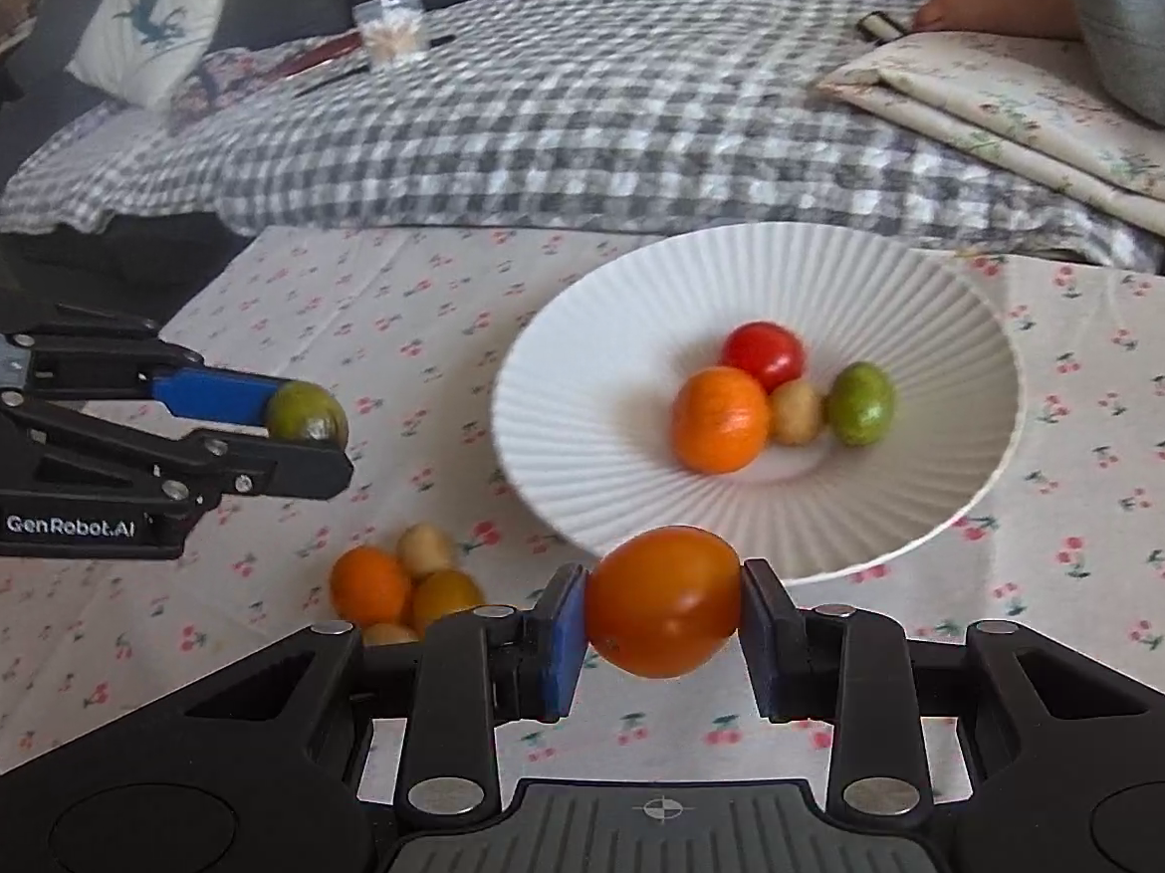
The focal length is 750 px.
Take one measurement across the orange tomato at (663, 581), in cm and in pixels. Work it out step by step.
Physical size: about 2.9 cm
Edge pixels: (663, 528), (663, 679)
Size in the image = 679 - 528 = 151 px
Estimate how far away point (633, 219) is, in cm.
45.6
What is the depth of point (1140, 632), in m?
0.218
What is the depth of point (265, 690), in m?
0.074
